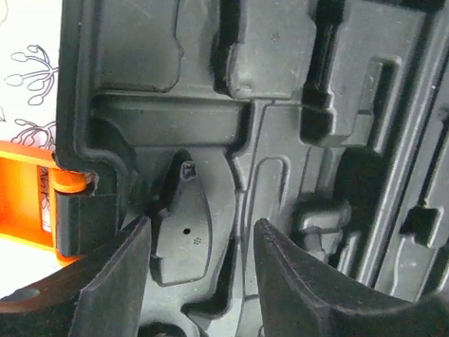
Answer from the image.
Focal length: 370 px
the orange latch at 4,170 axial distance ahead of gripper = 10 millimetres
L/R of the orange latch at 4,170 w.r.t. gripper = left
